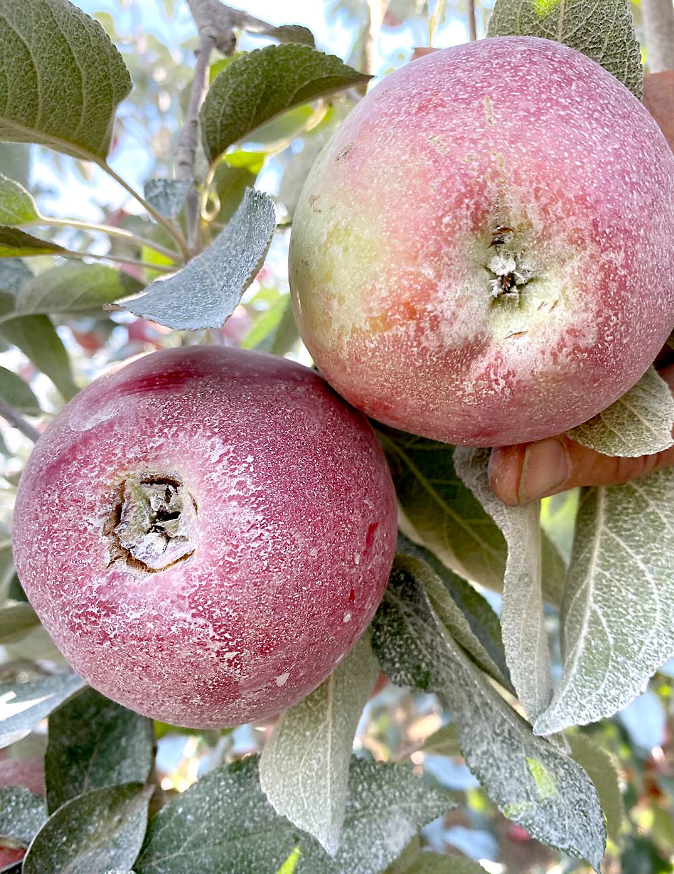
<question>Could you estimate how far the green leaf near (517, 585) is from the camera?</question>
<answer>245 mm</answer>
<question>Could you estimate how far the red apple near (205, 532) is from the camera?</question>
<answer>210 mm</answer>
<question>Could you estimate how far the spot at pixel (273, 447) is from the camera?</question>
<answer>218 mm</answer>
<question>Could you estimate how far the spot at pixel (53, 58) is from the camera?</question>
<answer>237 mm</answer>
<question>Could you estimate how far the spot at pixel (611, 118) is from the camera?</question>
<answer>210 mm</answer>
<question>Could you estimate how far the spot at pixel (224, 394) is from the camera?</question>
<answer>224 mm</answer>
